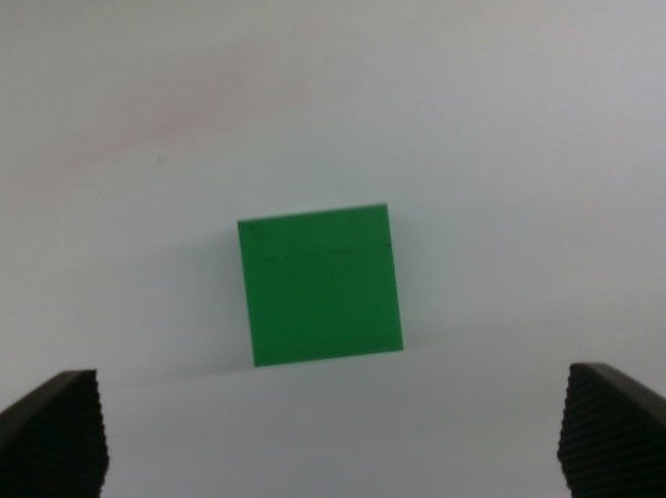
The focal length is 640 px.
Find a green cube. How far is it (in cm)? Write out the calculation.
Pixel: (315, 254)
Edges: (247, 293), (394, 277)
Size in the image = √((394 − 247)² + (293 − 277)²) = 148 px
Real size ≈ 5.0 cm
Distance = focal length × real size ÷ size in the image = 640 × 5.0 ÷ 148 = 21.6 cm
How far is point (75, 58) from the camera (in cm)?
26.5
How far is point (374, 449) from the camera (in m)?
0.262
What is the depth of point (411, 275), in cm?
26.1
